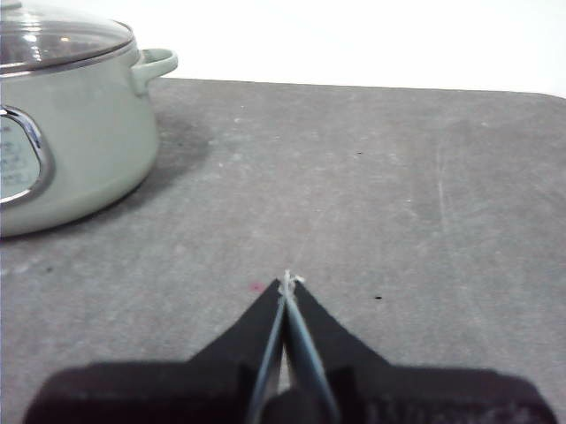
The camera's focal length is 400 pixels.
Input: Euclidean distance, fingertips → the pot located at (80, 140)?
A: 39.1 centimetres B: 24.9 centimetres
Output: B
